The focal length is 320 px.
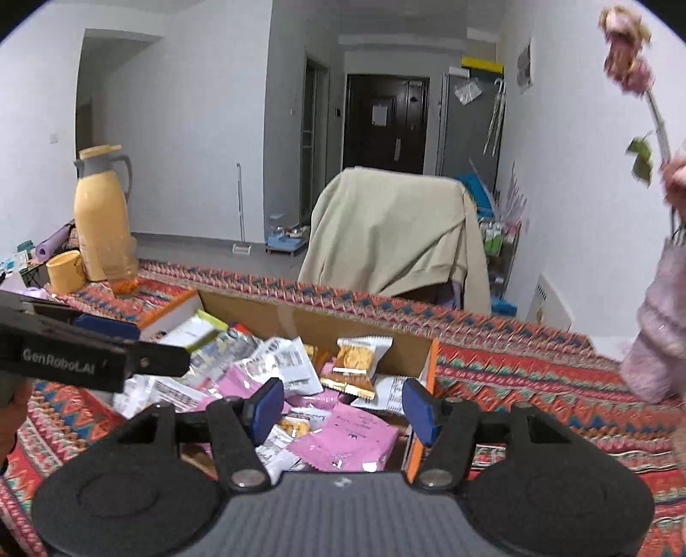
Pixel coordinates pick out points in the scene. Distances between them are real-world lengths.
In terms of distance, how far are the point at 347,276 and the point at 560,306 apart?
0.760 metres

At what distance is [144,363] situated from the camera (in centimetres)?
13.3

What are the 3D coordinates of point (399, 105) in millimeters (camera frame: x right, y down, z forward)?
(744, -2756, 3627)

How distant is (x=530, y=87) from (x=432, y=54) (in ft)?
9.060

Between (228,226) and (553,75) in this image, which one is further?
(228,226)

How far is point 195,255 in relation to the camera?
2683 millimetres

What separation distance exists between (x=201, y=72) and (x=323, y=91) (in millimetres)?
1616

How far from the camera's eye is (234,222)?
8.892 feet

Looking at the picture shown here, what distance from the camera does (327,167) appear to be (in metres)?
3.880

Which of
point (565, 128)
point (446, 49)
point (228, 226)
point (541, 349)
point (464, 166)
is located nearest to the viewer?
point (541, 349)

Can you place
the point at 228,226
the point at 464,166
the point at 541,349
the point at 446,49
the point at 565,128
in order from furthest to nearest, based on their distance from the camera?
the point at 446,49 > the point at 228,226 > the point at 464,166 > the point at 565,128 > the point at 541,349

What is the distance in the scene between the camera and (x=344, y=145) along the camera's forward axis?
4087 millimetres

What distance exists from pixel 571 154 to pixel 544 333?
0.935 meters

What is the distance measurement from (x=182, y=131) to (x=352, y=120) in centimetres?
241.9

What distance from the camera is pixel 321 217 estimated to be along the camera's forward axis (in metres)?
1.086

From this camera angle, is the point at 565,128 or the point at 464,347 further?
the point at 565,128

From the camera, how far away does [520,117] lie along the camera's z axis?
1552mm

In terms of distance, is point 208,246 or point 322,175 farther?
point 322,175

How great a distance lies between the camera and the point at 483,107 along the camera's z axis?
2.076 metres

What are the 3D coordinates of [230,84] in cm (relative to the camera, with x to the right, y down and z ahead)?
(-96.3, -190.8, 208.1)

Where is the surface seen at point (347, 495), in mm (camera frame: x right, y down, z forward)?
(1, 34, 51)

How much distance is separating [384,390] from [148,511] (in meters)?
0.279

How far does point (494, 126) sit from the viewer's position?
6.976 ft
